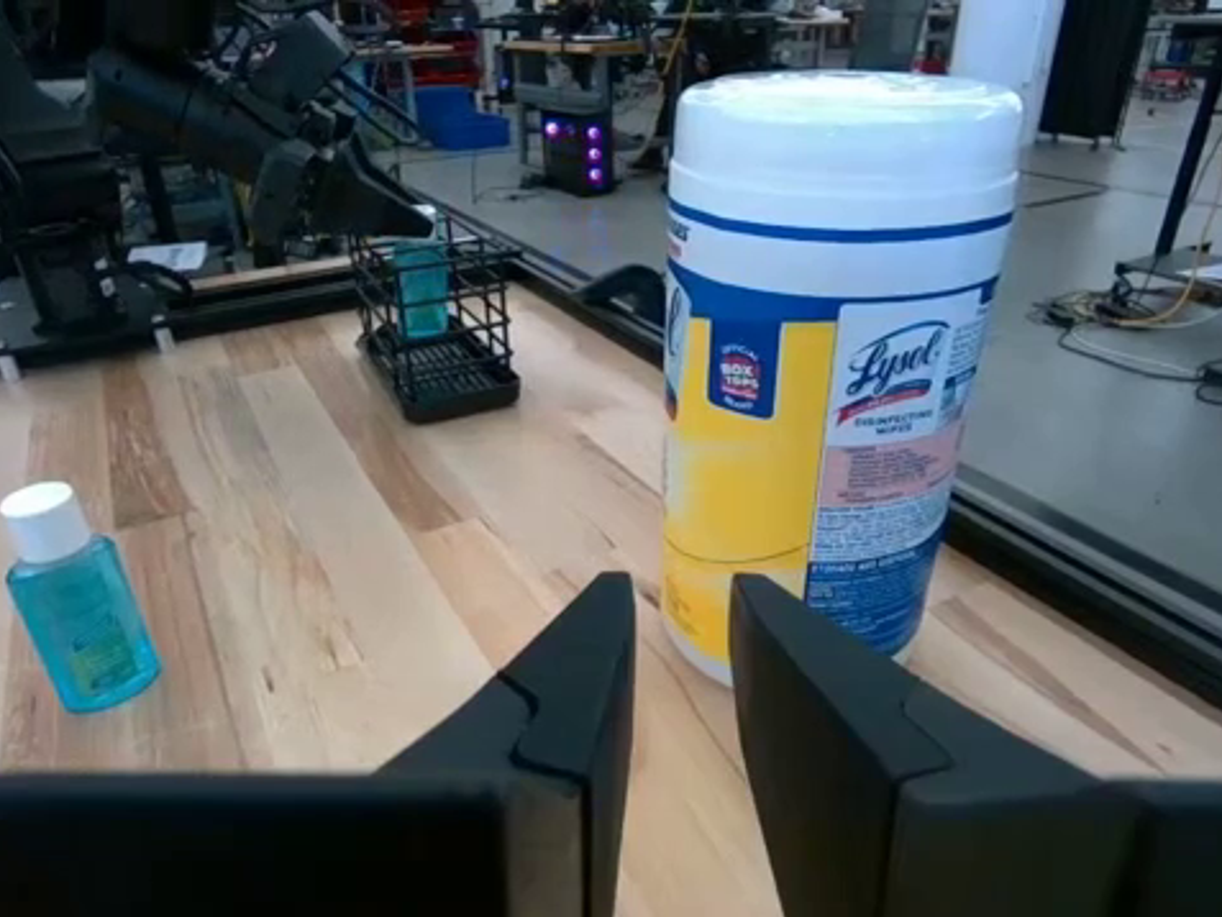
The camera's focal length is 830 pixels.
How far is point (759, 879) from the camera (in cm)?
25.3
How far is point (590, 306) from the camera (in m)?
0.684
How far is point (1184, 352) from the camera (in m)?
2.928
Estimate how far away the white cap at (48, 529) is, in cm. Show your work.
Physical size ~ 2.7 cm
Edge pixels: (31, 485), (59, 556)
Size in pixels = sqrt((59 - 31)**2 + (556 - 485)**2) = 76 px
Distance from the camera = focal length * physical size / size in pixels = 830 * 2.7 / 76 = 29.5 cm
